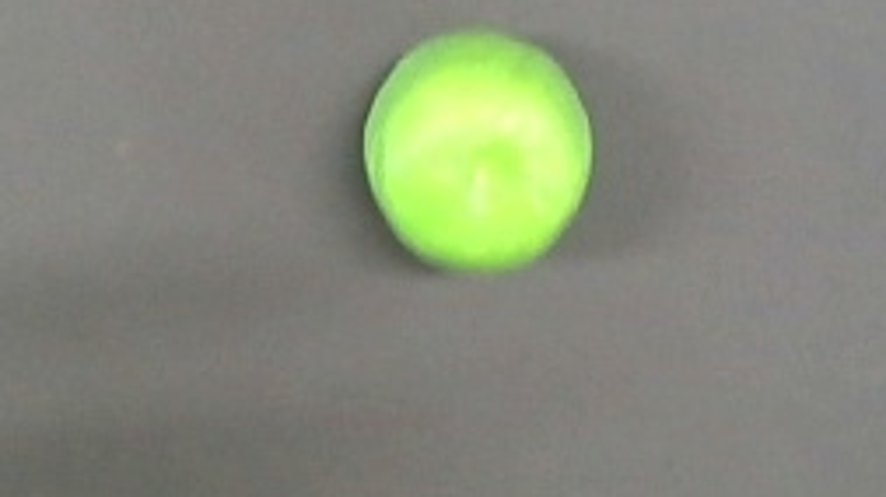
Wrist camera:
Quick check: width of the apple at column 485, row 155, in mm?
about 74 millimetres
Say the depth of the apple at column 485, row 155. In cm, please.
about 42.1 centimetres
